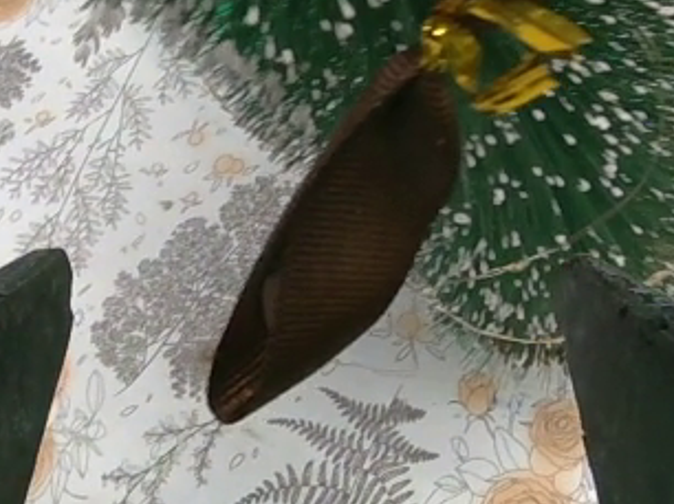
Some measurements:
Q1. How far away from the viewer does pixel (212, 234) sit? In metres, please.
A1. 0.444

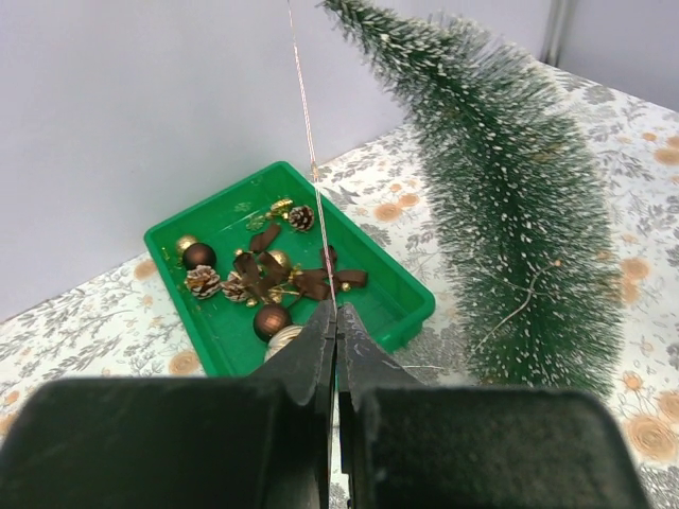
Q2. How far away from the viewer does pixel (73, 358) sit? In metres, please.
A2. 0.555

